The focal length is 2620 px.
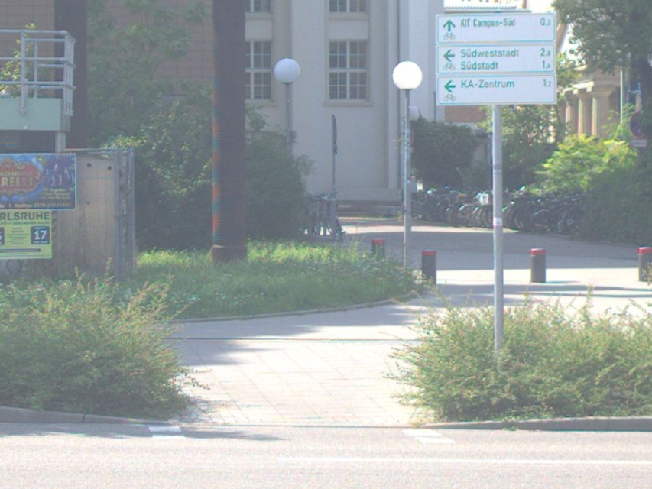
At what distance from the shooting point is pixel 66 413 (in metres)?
21.6

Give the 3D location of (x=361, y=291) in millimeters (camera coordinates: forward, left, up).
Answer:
(33545, -452, -602)

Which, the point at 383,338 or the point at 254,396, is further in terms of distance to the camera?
the point at 383,338

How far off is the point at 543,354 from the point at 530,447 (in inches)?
99.5

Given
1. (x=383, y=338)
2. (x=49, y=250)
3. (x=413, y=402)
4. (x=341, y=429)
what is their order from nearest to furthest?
1. (x=341, y=429)
2. (x=413, y=402)
3. (x=383, y=338)
4. (x=49, y=250)

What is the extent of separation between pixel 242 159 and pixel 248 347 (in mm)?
12575

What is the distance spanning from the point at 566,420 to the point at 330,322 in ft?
31.1

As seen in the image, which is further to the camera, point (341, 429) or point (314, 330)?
point (314, 330)

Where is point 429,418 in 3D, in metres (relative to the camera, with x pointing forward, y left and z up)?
(21.46, -0.85, -1.41)

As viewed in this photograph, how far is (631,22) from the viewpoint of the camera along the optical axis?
2420 inches

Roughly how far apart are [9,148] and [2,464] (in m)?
15.7

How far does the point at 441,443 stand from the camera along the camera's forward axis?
64.8 feet

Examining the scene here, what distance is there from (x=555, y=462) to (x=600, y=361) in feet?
11.6

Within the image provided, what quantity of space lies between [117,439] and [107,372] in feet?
6.78

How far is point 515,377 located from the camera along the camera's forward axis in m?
21.5

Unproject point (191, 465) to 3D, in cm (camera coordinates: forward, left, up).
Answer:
(1776, 91, -149)

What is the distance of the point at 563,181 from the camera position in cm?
7680

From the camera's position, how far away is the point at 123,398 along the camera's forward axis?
22.0 meters

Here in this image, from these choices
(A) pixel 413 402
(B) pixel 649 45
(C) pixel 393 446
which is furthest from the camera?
(B) pixel 649 45

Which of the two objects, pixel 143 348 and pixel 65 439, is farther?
pixel 143 348

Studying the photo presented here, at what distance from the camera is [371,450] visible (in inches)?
745

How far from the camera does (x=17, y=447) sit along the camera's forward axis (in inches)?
756

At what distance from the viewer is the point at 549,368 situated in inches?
851
